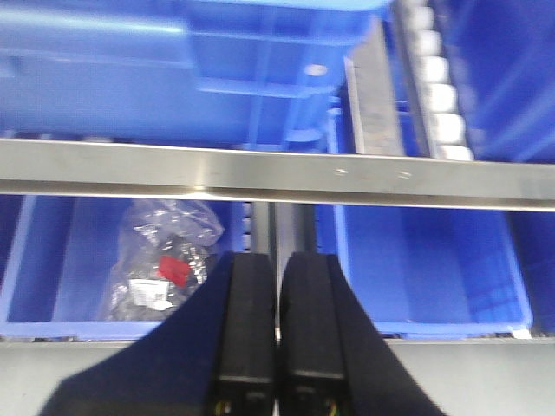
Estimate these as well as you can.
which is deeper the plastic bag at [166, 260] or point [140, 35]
plastic bag at [166, 260]

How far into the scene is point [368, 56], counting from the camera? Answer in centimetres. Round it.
38

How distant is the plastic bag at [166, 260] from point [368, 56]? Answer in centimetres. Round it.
52

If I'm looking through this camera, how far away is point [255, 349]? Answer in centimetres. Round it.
8

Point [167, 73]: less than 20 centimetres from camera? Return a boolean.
False

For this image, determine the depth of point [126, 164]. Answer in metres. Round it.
0.36

